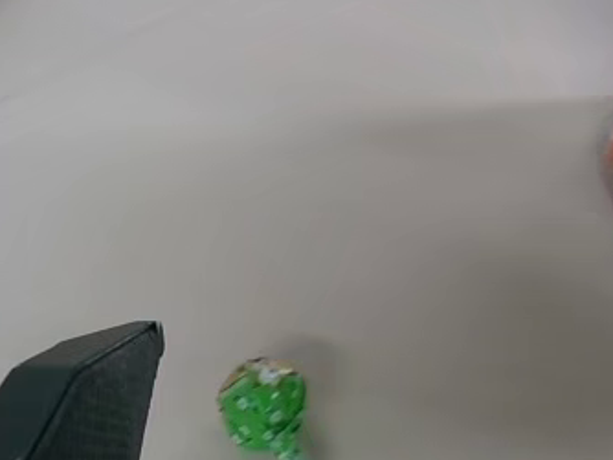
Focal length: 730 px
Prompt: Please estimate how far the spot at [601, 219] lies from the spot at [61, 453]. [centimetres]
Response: Around 24.7 cm.

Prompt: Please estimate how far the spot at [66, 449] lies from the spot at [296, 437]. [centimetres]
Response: Around 14.2 cm.

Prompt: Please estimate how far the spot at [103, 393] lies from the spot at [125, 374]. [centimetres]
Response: Around 0.9 cm.

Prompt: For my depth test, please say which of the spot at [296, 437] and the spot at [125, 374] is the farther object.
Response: The spot at [296, 437].

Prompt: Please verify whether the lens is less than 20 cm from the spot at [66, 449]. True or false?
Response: True.

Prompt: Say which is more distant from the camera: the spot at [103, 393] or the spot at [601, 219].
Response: The spot at [601, 219].

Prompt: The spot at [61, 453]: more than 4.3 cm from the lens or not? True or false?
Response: True.

